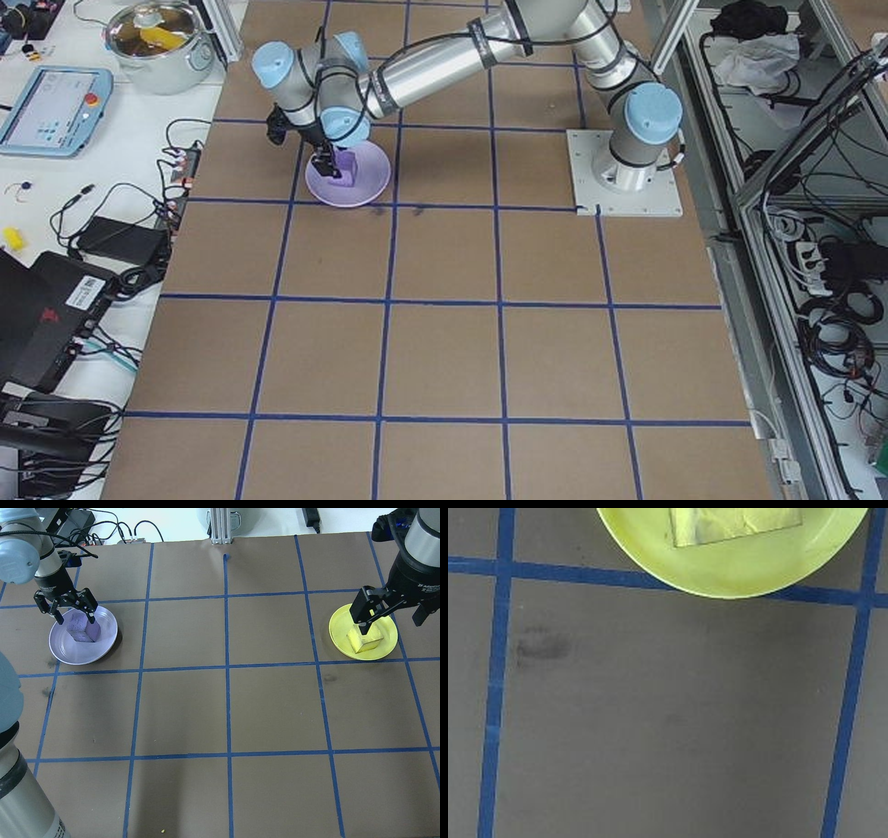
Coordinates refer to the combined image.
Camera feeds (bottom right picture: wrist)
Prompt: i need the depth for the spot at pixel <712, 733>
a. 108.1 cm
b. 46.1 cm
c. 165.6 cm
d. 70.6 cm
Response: b.

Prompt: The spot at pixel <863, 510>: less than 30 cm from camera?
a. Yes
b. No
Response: b.

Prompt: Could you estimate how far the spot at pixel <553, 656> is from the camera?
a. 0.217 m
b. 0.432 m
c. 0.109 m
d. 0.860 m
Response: b.

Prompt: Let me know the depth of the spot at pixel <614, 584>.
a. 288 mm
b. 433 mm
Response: b.

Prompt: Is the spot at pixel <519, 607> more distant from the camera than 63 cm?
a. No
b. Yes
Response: a.

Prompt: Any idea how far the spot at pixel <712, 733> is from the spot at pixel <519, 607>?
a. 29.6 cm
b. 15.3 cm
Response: b.

